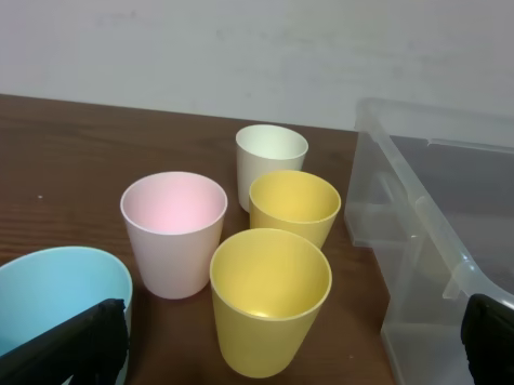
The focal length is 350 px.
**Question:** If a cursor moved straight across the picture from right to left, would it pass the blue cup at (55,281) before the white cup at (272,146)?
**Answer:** No.

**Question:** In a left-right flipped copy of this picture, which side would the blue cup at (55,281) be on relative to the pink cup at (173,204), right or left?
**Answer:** Right.

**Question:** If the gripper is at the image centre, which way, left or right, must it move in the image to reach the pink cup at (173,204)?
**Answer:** Left.

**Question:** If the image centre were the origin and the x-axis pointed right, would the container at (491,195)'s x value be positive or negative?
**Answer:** Positive.

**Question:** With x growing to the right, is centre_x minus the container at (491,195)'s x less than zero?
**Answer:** Yes.

